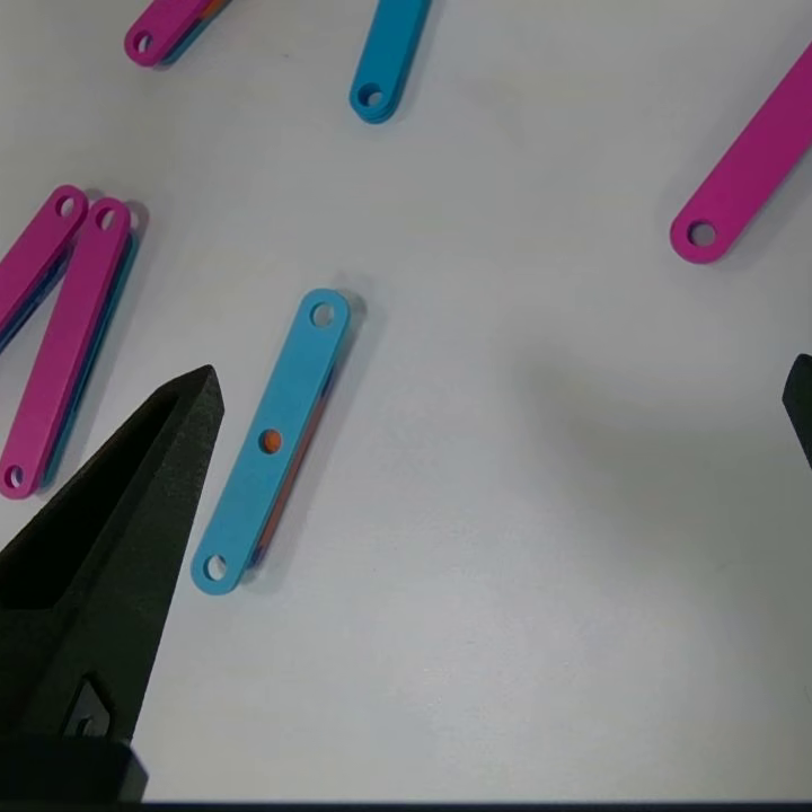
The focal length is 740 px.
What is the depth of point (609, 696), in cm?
23.8
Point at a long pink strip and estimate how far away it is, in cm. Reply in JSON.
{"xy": [104, 235], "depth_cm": 29.8}
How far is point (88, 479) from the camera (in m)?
0.094
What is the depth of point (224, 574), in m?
0.272
